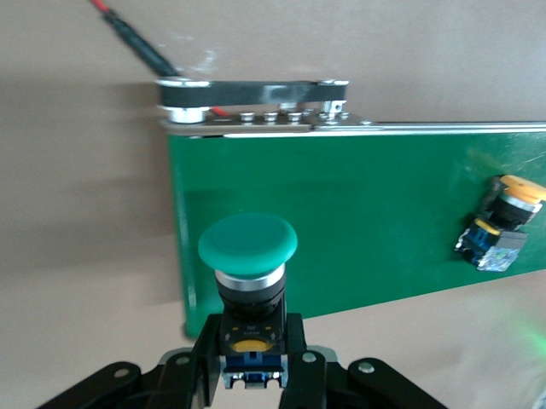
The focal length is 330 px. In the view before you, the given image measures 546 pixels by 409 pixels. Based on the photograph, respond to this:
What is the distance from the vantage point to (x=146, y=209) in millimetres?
257

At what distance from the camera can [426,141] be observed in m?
0.226

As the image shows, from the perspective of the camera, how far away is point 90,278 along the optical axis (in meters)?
0.268

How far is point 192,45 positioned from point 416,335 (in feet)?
1.471

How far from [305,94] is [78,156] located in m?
0.160

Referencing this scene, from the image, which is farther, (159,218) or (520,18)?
(520,18)

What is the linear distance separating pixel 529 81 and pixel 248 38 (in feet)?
0.917

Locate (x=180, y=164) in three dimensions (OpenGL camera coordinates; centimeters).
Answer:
(-5.3, 2.4, -18.4)

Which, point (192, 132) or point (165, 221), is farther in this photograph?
point (165, 221)

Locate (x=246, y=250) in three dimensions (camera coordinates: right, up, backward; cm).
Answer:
(-1.1, -1.6, -12.7)

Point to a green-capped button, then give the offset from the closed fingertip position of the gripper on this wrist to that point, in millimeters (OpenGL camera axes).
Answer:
[247,249], offset (0, 46, 36)

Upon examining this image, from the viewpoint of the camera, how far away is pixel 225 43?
0.732 ft

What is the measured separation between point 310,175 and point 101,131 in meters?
0.144

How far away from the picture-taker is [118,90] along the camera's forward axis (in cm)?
21.6

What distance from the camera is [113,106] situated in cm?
21.9

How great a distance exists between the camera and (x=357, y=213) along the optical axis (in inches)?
9.22

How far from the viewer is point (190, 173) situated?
18.7 cm

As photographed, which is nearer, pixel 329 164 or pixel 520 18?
pixel 329 164
